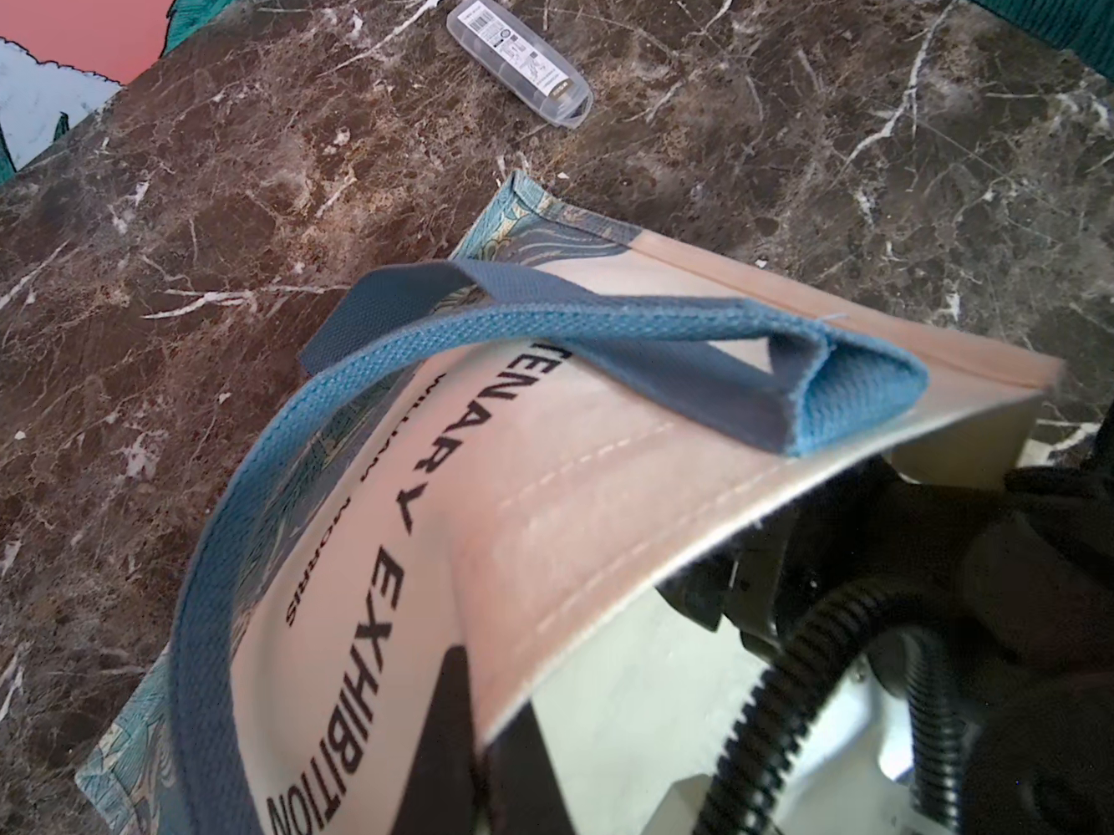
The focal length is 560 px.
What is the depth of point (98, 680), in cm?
33.5
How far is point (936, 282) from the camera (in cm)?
40.6
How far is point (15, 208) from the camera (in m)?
0.432
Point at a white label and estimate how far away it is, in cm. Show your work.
Pixel: (480, 20)
Edges: (467, 8), (556, 86)
Apparent size = √((556 − 467)² + (86 − 8)²) = 118 px
Physical size ≈ 10.0 cm
Distance from the camera = focal length × physical size / apparent size = 560 × 10.0 / 118 = 47.5 cm
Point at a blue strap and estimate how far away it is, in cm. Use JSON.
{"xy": [641, 337], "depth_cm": 11.2}
